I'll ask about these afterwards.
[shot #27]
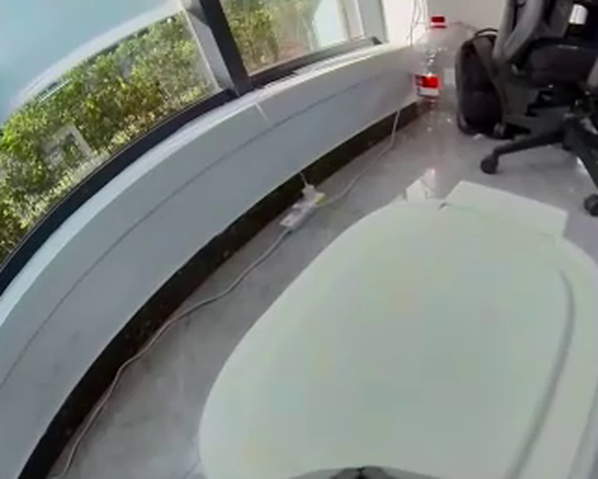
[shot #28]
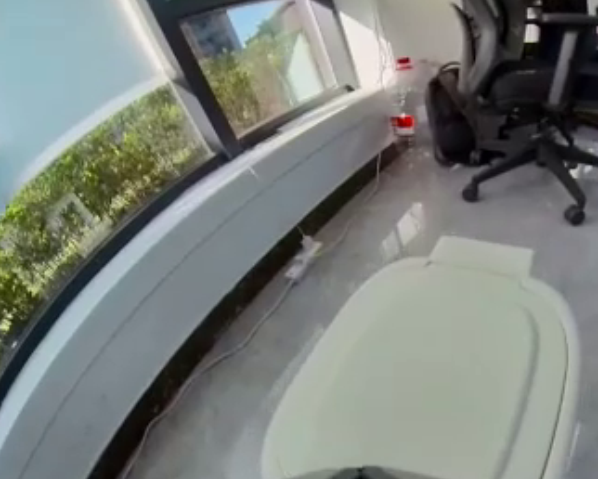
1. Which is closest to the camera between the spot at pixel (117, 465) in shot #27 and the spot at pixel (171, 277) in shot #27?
Going with the spot at pixel (117, 465) in shot #27.
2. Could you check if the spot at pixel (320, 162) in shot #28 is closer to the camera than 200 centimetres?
yes
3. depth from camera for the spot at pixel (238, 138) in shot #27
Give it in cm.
It's about 90.1 centimetres away.
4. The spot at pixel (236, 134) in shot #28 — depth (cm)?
About 133.4 centimetres from the camera.
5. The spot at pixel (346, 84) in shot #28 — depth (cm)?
About 164.4 centimetres from the camera.
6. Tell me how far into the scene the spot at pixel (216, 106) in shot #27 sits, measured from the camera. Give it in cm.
Roughly 110.4 centimetres.
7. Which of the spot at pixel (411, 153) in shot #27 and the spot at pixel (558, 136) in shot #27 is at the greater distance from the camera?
The spot at pixel (411, 153) in shot #27, it's more distant.
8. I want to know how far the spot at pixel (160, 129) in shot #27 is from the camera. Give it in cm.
It's roughly 100.7 centimetres from the lens.
